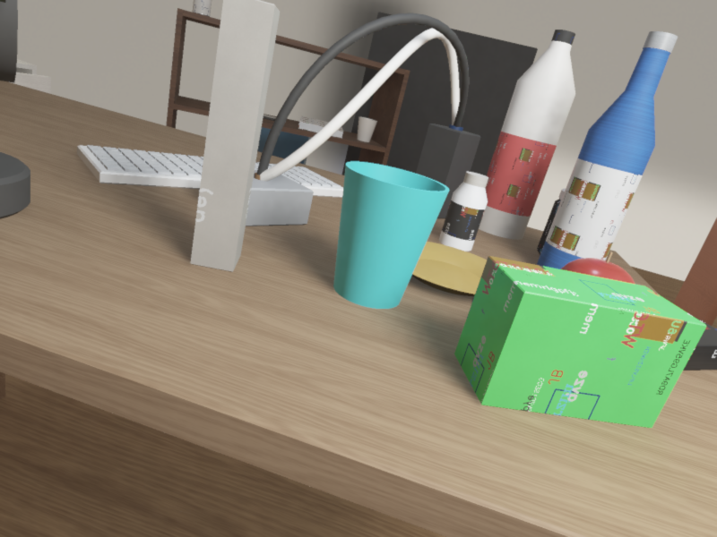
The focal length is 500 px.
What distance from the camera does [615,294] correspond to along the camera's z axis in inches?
13.24

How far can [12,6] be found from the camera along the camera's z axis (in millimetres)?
363

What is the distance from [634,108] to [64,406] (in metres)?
1.528

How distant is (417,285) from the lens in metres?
0.502

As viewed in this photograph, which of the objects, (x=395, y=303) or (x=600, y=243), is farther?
(x=600, y=243)

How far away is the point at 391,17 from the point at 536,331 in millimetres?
398

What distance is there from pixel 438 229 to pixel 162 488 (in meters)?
0.978

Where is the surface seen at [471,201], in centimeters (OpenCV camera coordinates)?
(14.6, -8.6, 64.3)

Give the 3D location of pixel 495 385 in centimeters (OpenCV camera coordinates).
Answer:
(8.8, 7.5, 31.9)

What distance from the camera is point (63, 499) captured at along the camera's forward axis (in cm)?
113.6

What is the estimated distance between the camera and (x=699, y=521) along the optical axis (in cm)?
26.8

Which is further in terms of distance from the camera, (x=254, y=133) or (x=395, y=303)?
(x=395, y=303)

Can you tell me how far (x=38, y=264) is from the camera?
1.184 feet

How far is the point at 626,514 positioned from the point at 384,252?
0.232 metres

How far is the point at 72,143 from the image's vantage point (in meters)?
0.711

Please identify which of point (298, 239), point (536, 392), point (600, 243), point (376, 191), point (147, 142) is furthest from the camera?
point (147, 142)

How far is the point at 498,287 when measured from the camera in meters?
0.329
